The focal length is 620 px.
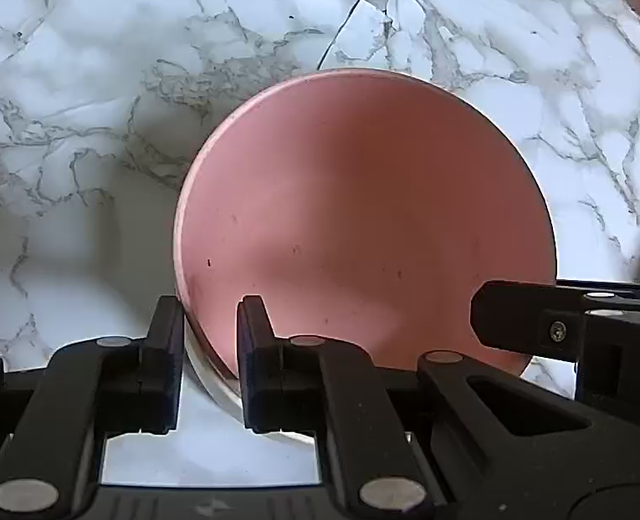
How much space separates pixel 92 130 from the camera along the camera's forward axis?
261 mm

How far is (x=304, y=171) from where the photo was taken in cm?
20.3

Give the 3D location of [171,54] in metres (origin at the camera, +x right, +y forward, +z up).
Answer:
(-0.071, 0.287, 0.100)

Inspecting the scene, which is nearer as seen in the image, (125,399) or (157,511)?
(157,511)

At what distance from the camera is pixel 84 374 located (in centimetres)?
8.9

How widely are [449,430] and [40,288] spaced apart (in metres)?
0.196

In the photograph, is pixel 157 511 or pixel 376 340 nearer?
pixel 157 511

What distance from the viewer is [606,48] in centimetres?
37.4

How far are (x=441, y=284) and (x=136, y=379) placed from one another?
0.411ft

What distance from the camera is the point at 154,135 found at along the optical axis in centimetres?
26.9

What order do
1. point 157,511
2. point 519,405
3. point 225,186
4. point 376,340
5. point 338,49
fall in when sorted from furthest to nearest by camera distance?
point 338,49 → point 376,340 → point 225,186 → point 519,405 → point 157,511

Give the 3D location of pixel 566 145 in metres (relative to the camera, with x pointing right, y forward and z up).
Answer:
(0.140, 0.329, 0.058)

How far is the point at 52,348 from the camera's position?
0.737ft

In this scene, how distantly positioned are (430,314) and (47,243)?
15.2cm

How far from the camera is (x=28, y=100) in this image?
0.259 meters

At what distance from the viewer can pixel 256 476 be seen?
228mm

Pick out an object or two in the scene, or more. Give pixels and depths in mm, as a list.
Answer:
- pink bowl (364, 207): 212 mm

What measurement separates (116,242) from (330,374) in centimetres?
17.4
